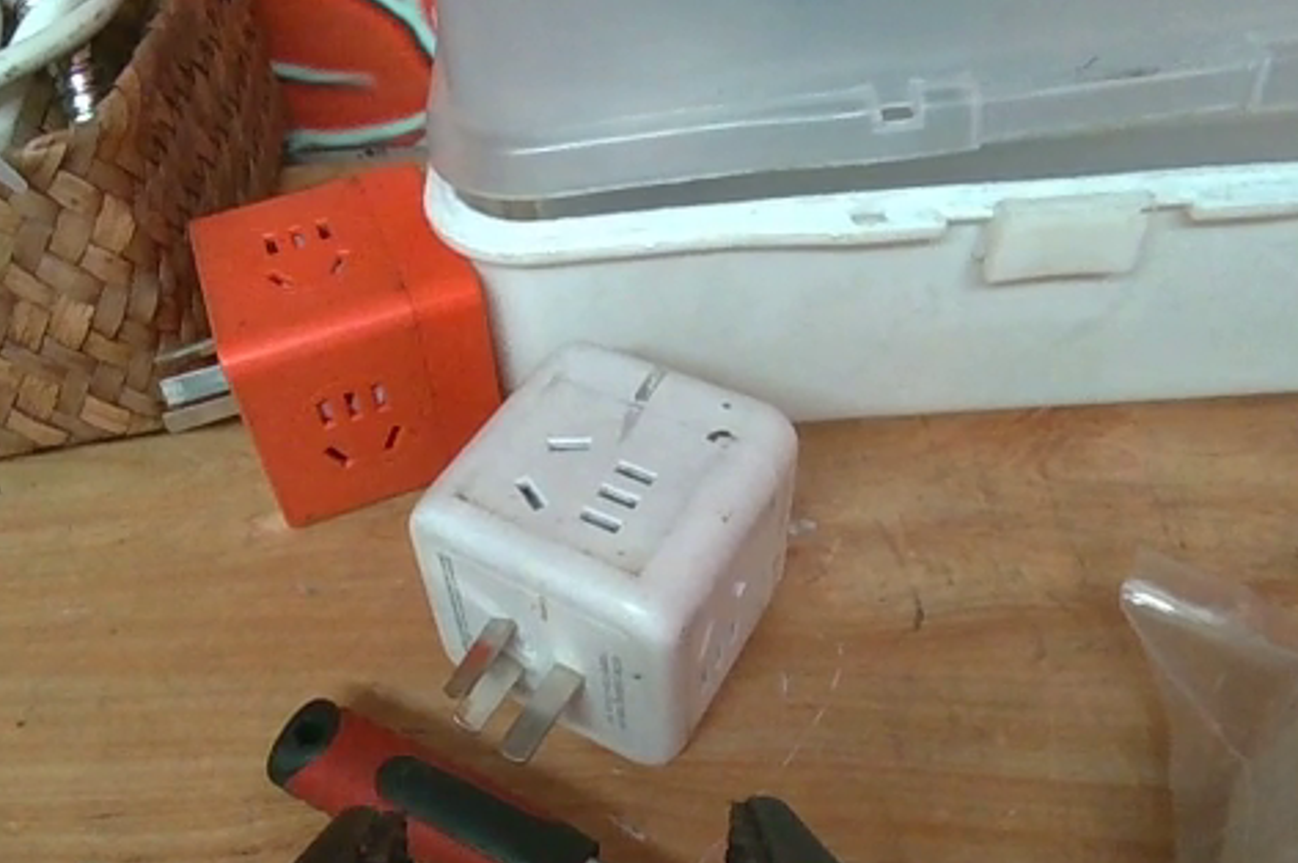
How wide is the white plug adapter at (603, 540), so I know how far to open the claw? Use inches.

roughly 2.8 inches

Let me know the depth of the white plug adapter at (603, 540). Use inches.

roughly 7.4 inches

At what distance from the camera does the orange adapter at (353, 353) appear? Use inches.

roughly 9.2 inches

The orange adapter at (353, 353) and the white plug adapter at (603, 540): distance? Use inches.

roughly 3.2 inches

